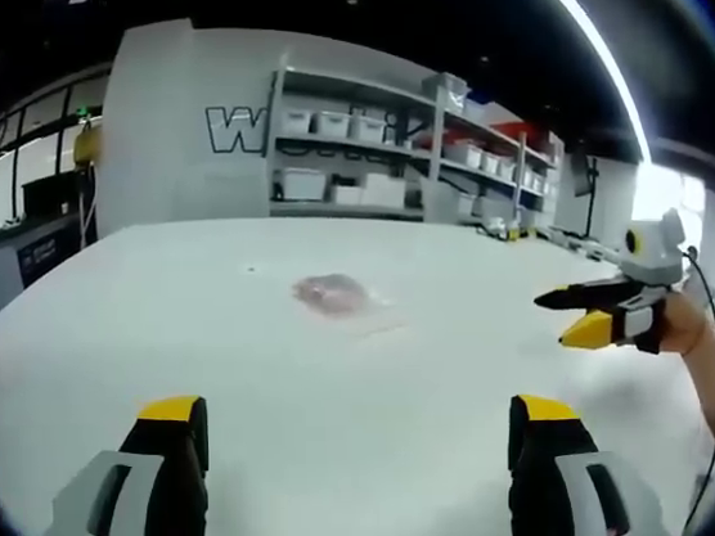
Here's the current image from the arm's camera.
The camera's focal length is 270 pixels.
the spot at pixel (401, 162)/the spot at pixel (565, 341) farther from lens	spot at pixel (401, 162)
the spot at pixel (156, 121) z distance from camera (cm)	155
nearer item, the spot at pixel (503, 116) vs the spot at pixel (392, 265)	spot at pixel (392, 265)
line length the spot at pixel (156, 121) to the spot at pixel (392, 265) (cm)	238
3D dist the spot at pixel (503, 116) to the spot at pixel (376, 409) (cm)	344
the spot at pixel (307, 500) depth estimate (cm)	10
